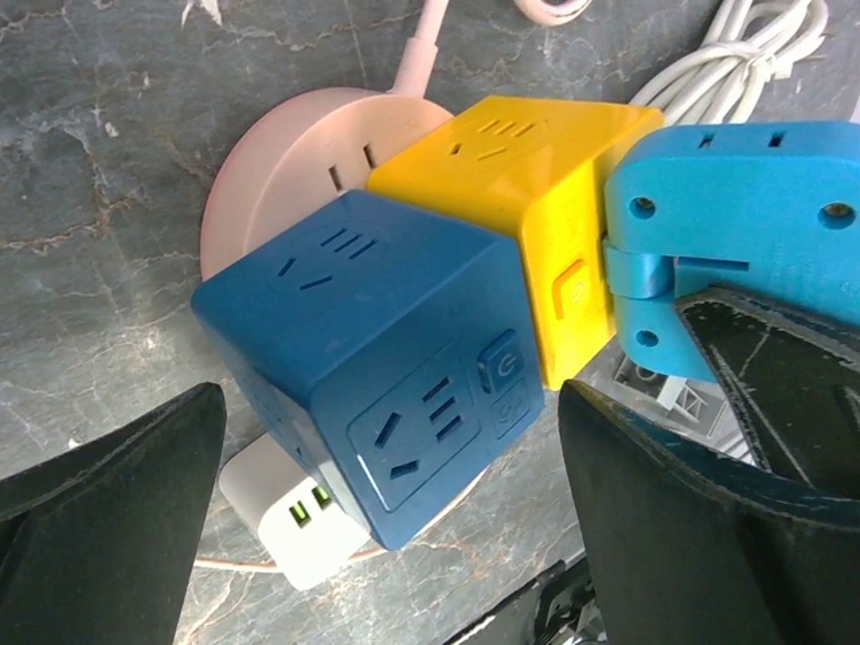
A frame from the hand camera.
Input: Which is it in the photo: is the blue cube socket @ (368, 323) to the left or to the right of the yellow cube socket @ (507, 171)?
Output: left
Input: Please state how far the yellow cube socket @ (507, 171) has to travel left/right, up/down and forward/back, in directions relative to the camera, to get to the plug @ (309, 536). (in inches)
Output: 2.2 left / 4.4 down / 2.4 forward
Input: Would you say the blue cube socket @ (368, 323) is closer to the viewer than the plug, or farther from the viewer?
Output: closer
Input: In the image, is the blue cube socket @ (368, 323) up or down from the yellow cube socket @ (507, 171)?
Output: down
